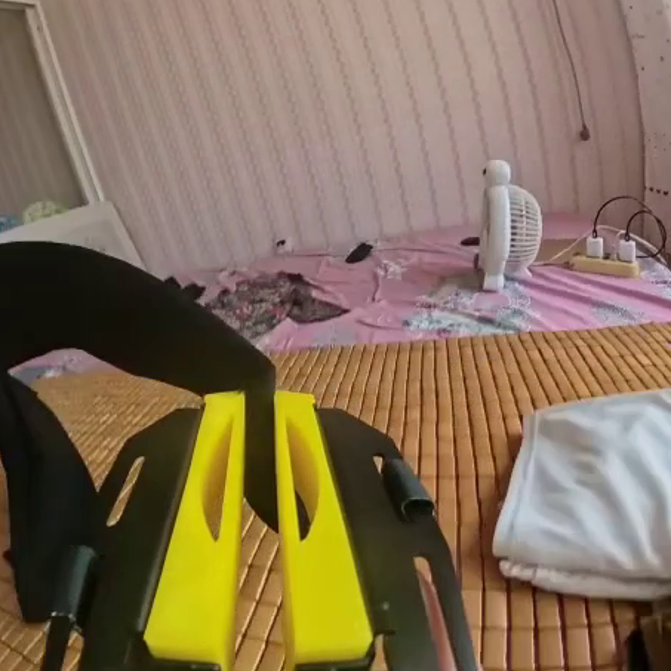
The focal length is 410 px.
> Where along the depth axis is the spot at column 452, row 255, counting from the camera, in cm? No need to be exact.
140 centimetres
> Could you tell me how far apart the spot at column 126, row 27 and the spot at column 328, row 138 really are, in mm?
1184 millimetres
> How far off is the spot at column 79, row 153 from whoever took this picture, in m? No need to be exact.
1.89 metres
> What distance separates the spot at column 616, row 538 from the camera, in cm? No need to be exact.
30 centimetres
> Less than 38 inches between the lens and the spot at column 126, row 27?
nope
